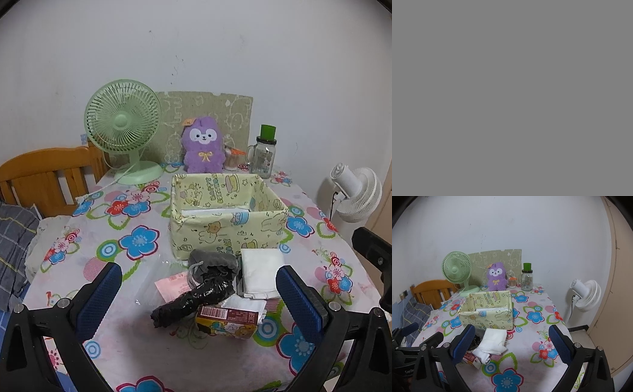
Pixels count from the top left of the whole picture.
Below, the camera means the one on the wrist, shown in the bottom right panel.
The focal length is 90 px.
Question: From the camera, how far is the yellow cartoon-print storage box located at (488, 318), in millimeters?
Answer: 297

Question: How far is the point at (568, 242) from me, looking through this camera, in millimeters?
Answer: 551

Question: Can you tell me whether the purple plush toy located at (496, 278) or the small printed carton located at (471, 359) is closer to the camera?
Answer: small printed carton

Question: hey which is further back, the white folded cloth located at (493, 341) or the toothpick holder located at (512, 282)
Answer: toothpick holder

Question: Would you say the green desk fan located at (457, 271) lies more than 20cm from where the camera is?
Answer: Yes.

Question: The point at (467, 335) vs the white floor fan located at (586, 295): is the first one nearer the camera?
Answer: Yes.

